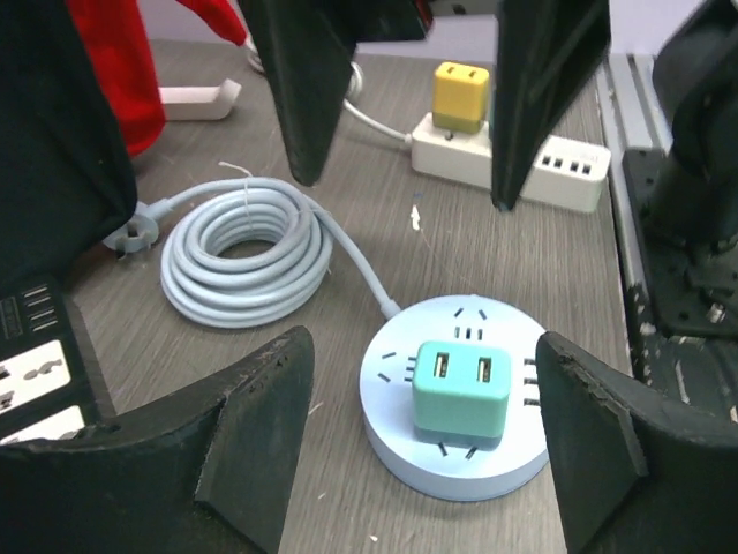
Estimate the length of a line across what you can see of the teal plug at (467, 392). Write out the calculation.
True size ≈ 3.9 cm
Edge pixels: (412, 384), (509, 399)
Apparent size = √((509 - 412)² + (399 - 384)²) = 98 px
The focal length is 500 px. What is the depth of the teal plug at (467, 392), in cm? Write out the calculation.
Depth = focal length · true size / apparent size = 500 · 3.9 / 98 = 19.9 cm
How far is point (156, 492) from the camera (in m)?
0.06
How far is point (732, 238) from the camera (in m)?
0.34
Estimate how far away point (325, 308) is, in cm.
32.3
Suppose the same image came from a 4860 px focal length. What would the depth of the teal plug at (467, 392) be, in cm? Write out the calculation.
Depth = focal length · true size / apparent size = 4860 · 3.9 / 98 = 193.4 cm
